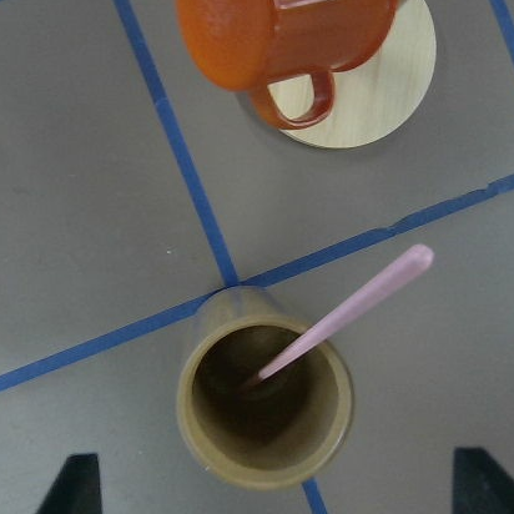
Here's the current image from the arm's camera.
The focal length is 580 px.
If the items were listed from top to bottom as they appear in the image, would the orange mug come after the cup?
no
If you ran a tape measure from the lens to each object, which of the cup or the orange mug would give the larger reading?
the cup
